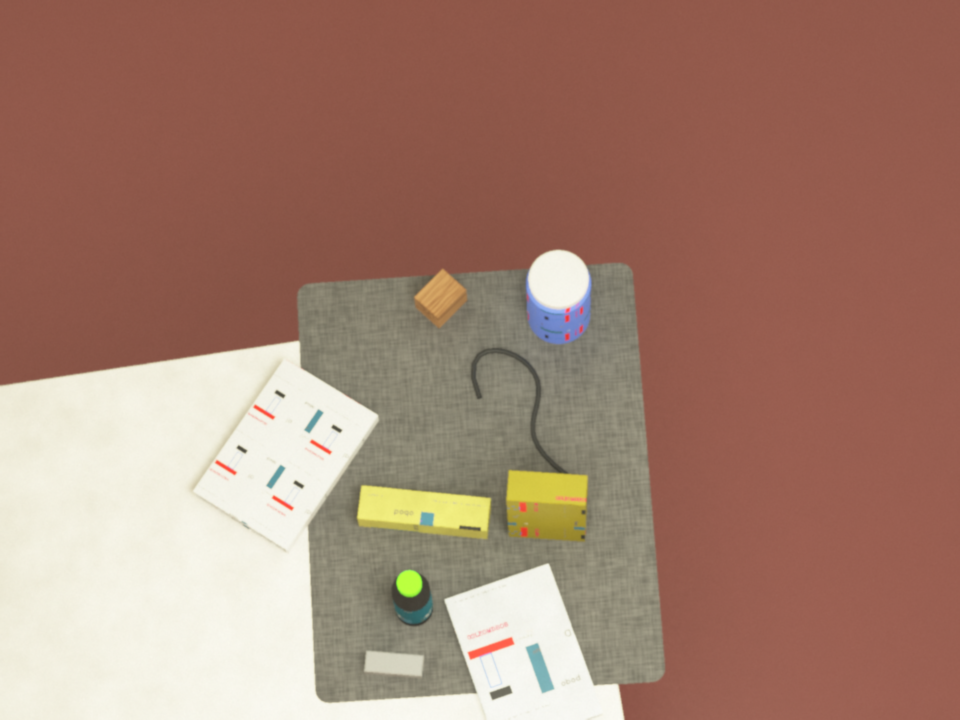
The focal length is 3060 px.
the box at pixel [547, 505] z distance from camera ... 12 feet
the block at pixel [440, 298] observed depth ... 13 feet
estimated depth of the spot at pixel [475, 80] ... 17 feet
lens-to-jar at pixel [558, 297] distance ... 13 feet
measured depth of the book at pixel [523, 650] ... 13 feet
